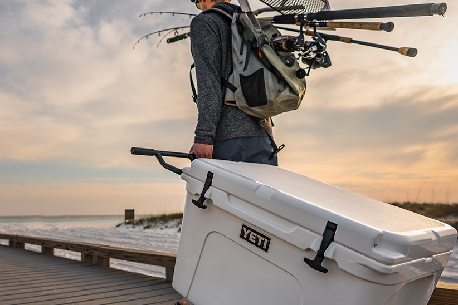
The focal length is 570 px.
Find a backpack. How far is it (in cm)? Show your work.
Location: (260, 71)
Edge pixels: (234, 13), (278, 113)
Size in the image = sqrt((278 - 234)**2 + (113 - 13)**2) = 109 px
True size ~ 46.1 cm
Distance = focal length * true size / size in the image = 570 * 46.1 / 109 = 241.1 cm
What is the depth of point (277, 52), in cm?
239.7
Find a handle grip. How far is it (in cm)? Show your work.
Location: (164, 154)
Edge pixels: (131, 149), (194, 159)
Size in the image = sqrt((194 - 131)**2 + (159 - 149)**2) = 64 px
True size ~ 25.3 cm
Distance = focal length * true size / size in the image = 570 * 25.3 / 64 = 225.3 cm
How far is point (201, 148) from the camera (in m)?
2.382
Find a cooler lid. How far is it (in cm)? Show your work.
Location: (330, 206)
Edge pixels: (186, 168), (448, 250)
Size in the image = sqrt((448 - 186)**2 + (250 - 168)**2) = 275 px
True size ~ 87.4 cm
Distance = focal length * true size / size in the image = 570 * 87.4 / 275 = 181.2 cm
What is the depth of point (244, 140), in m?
2.482
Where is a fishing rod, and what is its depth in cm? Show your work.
Location: (305, 17)
Edge pixels: (140, 15), (442, 15)
Size in the image = 442 - 140 = 302 px
True size ~ 130.2 cm
Distance = focal length * true size / size in the image = 570 * 130.2 / 302 = 245.7 cm
